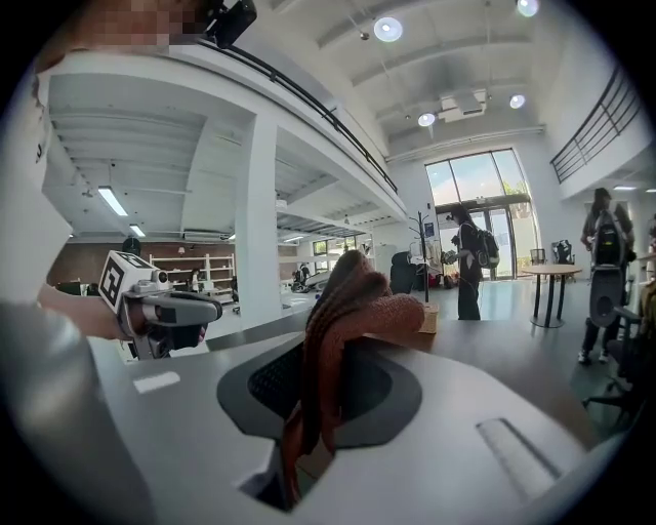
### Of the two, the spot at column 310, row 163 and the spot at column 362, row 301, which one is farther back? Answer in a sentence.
Looking at the spot at column 310, row 163 and the spot at column 362, row 301, the one further back is the spot at column 310, row 163.

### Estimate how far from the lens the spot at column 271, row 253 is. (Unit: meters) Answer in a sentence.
The spot at column 271, row 253 lies at roughly 1.15 metres from the camera.

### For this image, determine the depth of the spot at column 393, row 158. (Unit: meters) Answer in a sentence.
The spot at column 393, row 158 has a depth from the camera of 5.11 metres.

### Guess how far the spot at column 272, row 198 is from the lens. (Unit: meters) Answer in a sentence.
In this image, the depth of the spot at column 272, row 198 is roughly 1.17 metres.

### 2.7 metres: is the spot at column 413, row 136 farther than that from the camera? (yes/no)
Yes

